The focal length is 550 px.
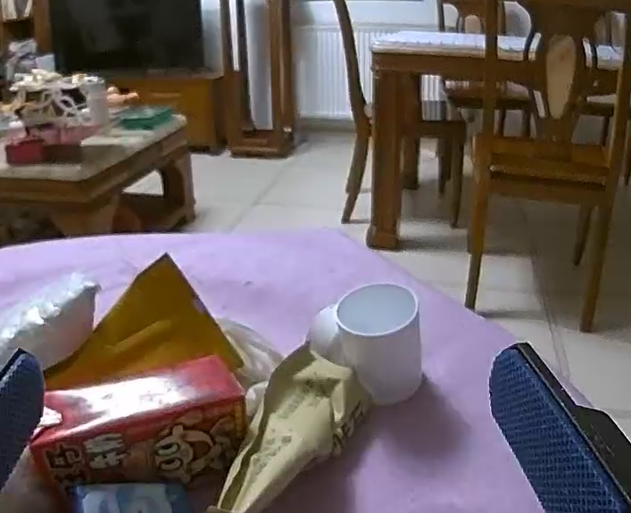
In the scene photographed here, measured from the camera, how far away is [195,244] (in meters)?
0.409

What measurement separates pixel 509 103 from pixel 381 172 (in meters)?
1.089

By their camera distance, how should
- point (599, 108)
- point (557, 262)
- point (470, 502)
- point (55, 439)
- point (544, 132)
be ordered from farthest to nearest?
point (599, 108) → point (557, 262) → point (544, 132) → point (470, 502) → point (55, 439)

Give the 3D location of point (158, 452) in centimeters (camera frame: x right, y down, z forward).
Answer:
(-5.1, 6.6, 17.1)

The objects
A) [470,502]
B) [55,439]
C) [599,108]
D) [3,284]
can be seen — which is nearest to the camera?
[55,439]

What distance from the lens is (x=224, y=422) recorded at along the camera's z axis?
7.06 inches

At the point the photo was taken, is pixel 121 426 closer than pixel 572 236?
Yes

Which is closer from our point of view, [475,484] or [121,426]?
[121,426]

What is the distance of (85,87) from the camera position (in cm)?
201.9

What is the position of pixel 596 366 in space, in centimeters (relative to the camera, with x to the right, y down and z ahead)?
(80.1, 32.2, 141.0)

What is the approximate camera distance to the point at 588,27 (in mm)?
1210

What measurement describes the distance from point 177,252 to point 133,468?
9.46 inches

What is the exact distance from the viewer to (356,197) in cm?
243.2

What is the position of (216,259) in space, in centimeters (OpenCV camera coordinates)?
(-7.0, 0.2, 38.7)

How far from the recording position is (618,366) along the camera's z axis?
55.02 inches

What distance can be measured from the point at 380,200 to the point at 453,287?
1.460 ft

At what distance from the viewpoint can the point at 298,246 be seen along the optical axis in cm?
40.5

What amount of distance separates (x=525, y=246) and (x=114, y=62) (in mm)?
2779

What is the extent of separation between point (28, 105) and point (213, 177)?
3.757 ft

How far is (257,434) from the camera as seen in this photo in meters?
0.186

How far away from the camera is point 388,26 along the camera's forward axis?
3281 mm

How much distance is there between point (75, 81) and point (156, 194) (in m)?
0.614
